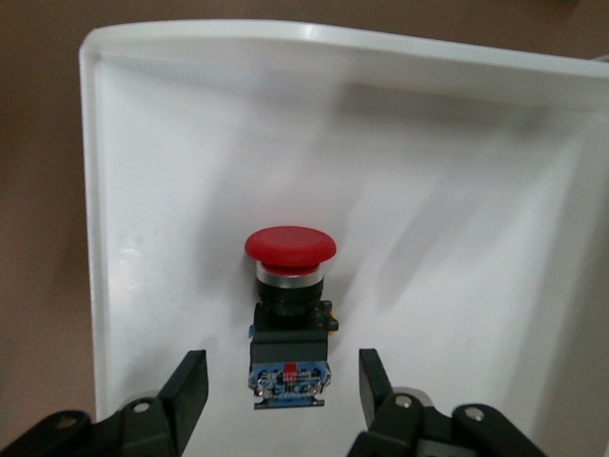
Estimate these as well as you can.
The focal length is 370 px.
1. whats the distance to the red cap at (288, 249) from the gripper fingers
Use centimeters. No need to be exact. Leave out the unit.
5
